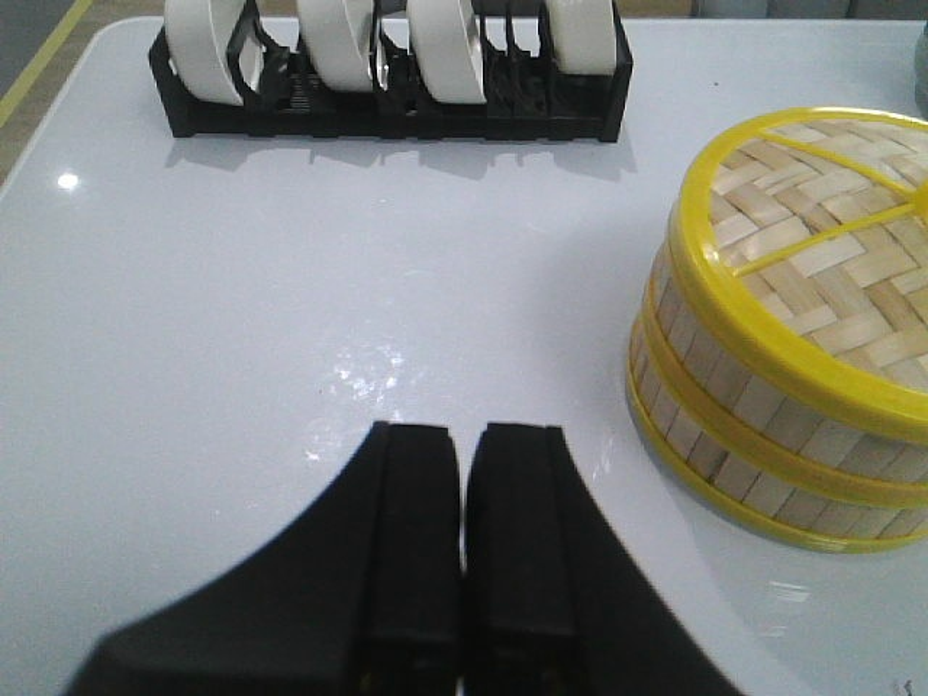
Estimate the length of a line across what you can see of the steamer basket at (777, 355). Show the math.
Actual size: about 24.1 cm
Edges: (777, 113), (777, 537)
Apparent size = 537 - 113 = 424 px
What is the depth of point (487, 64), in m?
0.676
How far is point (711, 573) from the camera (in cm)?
39.1
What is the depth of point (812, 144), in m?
0.389
